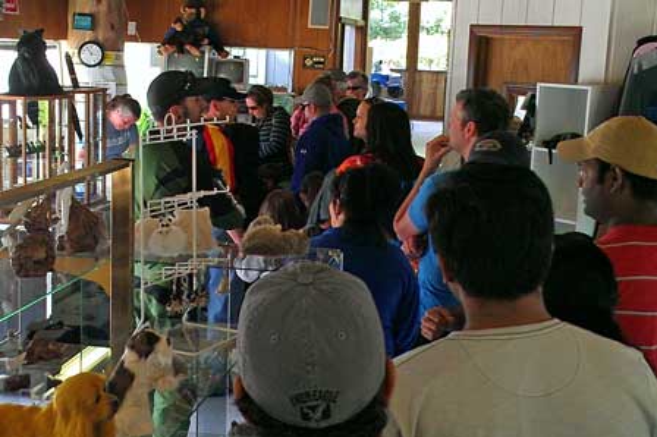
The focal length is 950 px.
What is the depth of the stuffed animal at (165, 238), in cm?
253.3
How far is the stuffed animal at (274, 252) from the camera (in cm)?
243.4
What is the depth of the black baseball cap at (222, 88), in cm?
502.0
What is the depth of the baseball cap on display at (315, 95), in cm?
562.1
